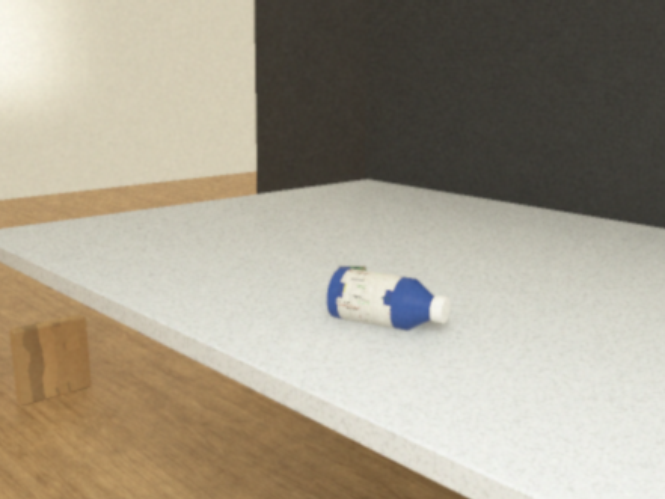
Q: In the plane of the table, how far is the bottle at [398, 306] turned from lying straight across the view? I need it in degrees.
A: 28
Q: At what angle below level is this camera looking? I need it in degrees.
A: 13
